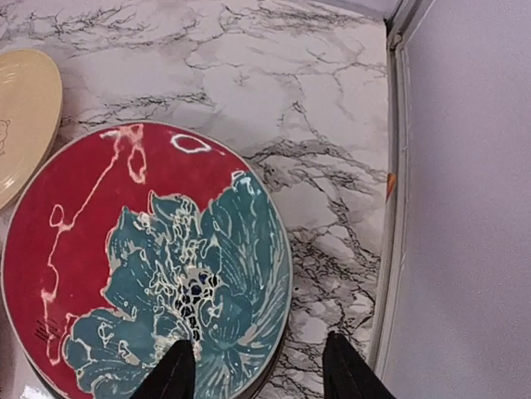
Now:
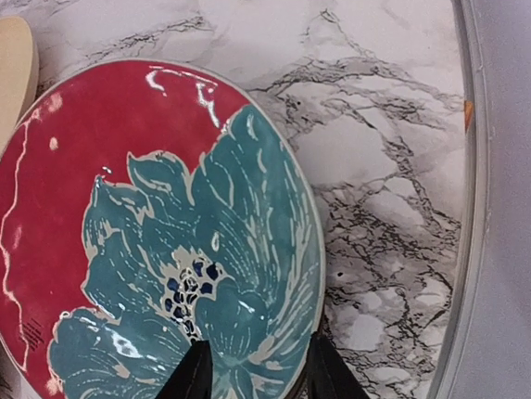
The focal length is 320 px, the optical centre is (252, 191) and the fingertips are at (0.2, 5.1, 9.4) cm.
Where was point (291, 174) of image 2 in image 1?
[273, 218]
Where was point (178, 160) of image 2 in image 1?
[192, 201]
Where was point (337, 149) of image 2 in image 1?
[297, 204]
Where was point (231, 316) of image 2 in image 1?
[225, 312]
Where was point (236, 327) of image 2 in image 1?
[229, 319]
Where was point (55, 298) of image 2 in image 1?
[74, 300]
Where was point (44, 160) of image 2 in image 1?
[76, 188]
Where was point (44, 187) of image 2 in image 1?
[73, 210]
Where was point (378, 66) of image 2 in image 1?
[329, 148]
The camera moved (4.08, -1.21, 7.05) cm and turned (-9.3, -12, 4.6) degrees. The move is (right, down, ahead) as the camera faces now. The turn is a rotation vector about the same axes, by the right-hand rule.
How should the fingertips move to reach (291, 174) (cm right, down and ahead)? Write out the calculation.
Match in image 1: (273, 218)
Lens distortion: small
Without the rotation = (273, 218) rotated by (9.3, 12, -4.6) degrees = (342, 161)
Parallax in x = 342 - 291 = 51 px
Pixels from centre = 342 - 252 = 90 px
Depth = (focal length · move right - pixels from centre · move ahead) / parallax = (320 · 4.08 - 90 · 7.05) / 51 = (1305.6 - 634.5) / 51 = 671.1 / 51 = 13.2 cm
Right of the camera = (x - centre x) · depth / focal length = (291 - 252) · 13.2 / 320 = 1.6 cm
Down from the camera = (y - centre y) · depth / focal length = (174 - 191) · 13.2 / 320 = -0.7 cm
From the fingertips = (right, down, depth) - fingertips = (1.6, -0.7, 13.2) - (0.2, 5.1, 9.4) = (1.4, -5.8, 3.8) cm
Between the fingers? no
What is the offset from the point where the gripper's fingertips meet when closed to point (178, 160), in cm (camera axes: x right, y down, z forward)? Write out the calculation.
Match in image 1: (192, 201)
Lens distortion: small
Without the rotation = (192, 201) rotated by (9.3, 12, -4.6) degrees = (258, 151)
Parallax in x = 258 - 178 = 80 px
Pixels from centre = 258 - 252 = 6 px
Depth = (focal length · move right - pixels from centre · move ahead) / parallax = (320 · 4.08 - 6 · 7.05) / 80 = (1305.6 - 42.3) / 80 = 1263.3 / 80 = 15.8 cm
Right of the camera = (x - centre x) · depth / focal length = (178 - 252) · 15.8 / 320 = -3.7 cm
Down from the camera = (y - centre y) · depth / focal length = (160 - 191) · 15.8 / 320 = -1.5 cm
From the fingertips = (right, down, depth) - fingertips = (-3.7, -1.5, 15.8) - (0.2, 5.1, 9.4) = (-3.9, -6.6, 6.4) cm
Between the fingers? no
